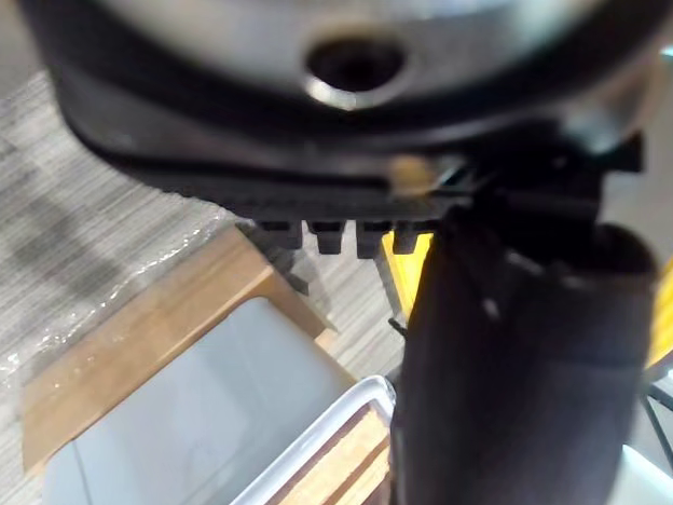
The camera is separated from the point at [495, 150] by 5.0 cm.
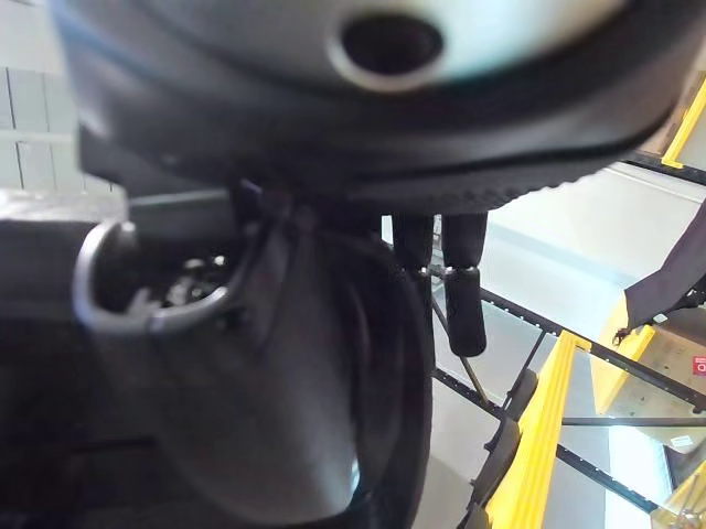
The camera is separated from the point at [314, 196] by 6.2 cm.
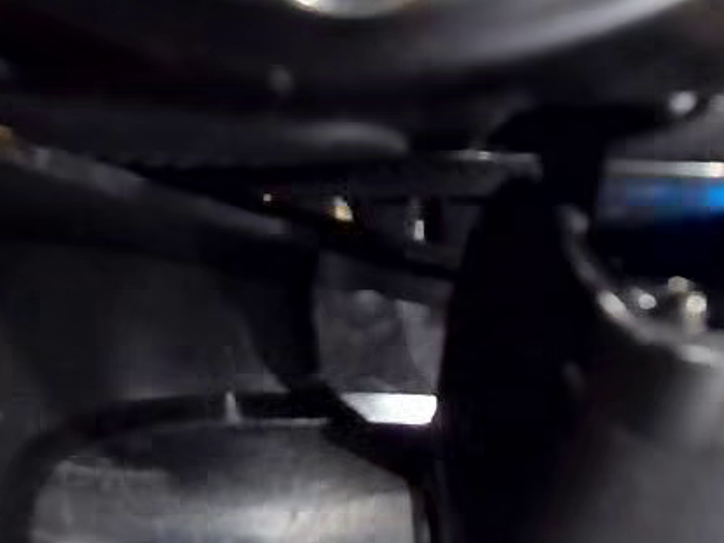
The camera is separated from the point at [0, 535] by 9.2 cm.
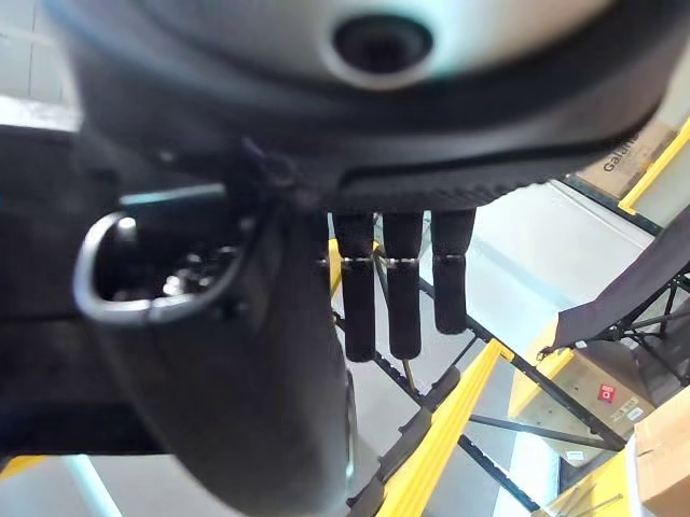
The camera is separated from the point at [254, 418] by 6.7 cm.
